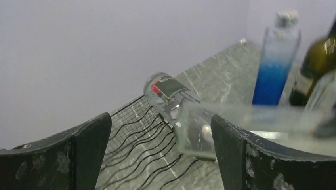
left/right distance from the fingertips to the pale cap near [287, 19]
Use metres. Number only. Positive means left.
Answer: -0.218
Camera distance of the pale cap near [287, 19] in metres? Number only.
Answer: 0.303
